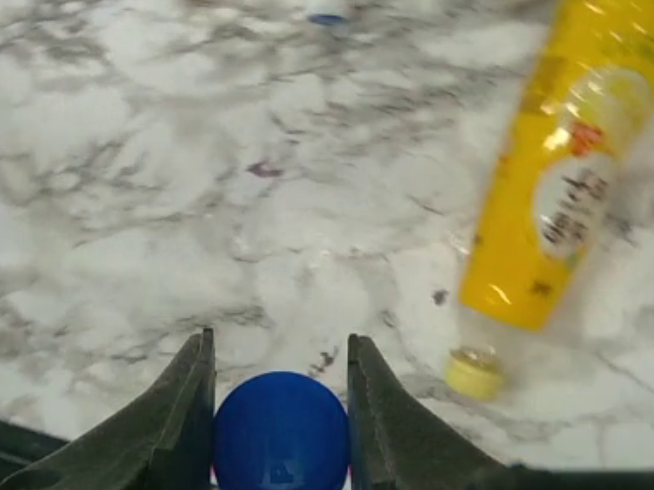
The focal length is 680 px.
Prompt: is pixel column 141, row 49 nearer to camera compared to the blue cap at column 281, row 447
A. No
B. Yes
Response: A

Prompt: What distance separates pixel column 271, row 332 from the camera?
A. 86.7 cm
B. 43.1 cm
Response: B

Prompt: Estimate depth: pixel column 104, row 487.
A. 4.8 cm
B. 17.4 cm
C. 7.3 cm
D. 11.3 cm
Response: C

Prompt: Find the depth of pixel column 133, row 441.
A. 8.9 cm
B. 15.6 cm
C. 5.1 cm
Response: A

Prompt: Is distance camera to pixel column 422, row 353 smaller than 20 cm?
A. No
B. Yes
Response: A

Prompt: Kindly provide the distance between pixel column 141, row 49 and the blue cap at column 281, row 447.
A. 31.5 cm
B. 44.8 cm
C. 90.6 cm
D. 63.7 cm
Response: B

